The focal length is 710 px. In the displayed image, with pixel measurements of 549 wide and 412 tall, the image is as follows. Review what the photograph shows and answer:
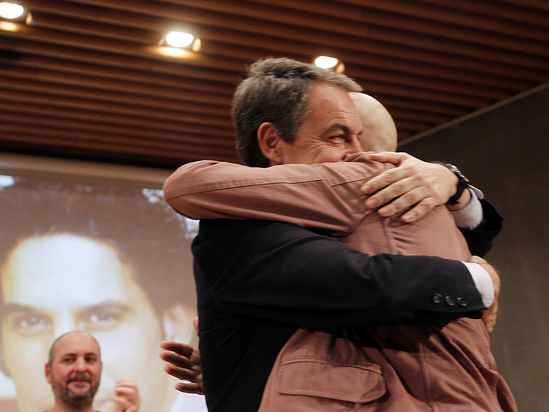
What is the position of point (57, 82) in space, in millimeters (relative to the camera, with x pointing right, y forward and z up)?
(-1595, 5265, 908)

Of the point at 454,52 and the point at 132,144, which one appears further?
the point at 132,144

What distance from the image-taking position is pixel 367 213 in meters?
1.35

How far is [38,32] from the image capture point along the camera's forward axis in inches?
187

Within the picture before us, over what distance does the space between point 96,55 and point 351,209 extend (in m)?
4.08

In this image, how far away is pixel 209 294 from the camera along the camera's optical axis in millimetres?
1377

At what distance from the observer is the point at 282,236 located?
1270 mm

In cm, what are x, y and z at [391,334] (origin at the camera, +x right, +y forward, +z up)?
(21, 128, -23)

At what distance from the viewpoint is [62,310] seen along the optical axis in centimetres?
601

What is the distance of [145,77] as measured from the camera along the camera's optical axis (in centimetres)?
525

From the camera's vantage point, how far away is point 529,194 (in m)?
5.55

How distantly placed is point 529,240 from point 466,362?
14.8 ft

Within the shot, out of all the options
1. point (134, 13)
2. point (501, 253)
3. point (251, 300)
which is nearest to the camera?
point (251, 300)

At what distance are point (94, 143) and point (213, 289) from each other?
16.6ft

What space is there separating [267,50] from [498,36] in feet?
5.39

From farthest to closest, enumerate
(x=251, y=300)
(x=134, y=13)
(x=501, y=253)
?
(x=501, y=253) → (x=134, y=13) → (x=251, y=300)

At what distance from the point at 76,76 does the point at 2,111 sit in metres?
0.84

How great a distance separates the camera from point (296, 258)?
1.23 metres

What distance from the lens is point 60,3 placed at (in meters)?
4.50

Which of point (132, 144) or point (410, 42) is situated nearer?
point (410, 42)

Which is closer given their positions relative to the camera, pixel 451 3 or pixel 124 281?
pixel 451 3

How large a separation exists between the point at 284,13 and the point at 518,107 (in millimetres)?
2209

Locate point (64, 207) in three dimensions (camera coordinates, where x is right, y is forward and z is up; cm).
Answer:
(-185, 632, -1)
